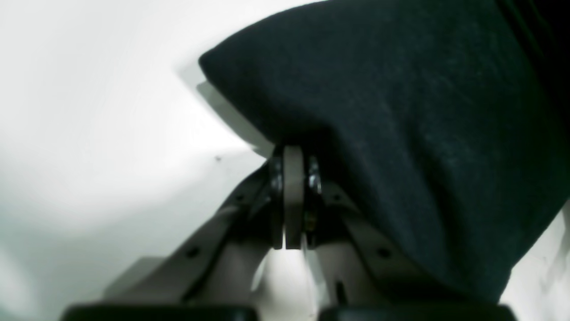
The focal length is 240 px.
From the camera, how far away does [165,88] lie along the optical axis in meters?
0.107

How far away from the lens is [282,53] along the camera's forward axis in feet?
0.392

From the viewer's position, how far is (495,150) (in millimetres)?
148

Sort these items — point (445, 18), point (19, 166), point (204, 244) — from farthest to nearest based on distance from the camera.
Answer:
point (445, 18) > point (19, 166) > point (204, 244)

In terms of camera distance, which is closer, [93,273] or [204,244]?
[204,244]

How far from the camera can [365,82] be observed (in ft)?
0.423

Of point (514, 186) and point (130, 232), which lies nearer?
point (130, 232)

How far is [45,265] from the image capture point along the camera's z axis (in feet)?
0.304

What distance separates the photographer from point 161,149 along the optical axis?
0.104 m

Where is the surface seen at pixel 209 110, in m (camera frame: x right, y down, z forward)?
(-0.037, -0.024, 0.110)

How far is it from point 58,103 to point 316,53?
0.116 meters

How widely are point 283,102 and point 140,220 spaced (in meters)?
0.081

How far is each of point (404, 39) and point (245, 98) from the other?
0.097 metres

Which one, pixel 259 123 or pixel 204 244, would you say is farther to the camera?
pixel 259 123

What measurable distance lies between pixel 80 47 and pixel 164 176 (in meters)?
0.065

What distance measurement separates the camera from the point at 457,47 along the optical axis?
0.477 feet

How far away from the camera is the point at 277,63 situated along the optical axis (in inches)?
4.66

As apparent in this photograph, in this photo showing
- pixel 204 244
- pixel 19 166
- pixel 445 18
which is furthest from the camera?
pixel 445 18

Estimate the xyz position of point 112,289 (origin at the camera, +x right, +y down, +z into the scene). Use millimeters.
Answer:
(-72, 51, 97)

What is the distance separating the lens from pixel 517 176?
0.149 metres

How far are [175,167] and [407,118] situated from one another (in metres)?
0.121

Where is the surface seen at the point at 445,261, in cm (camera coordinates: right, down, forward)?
(8.2, 5.2, 12.7)

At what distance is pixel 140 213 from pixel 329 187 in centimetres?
7.9
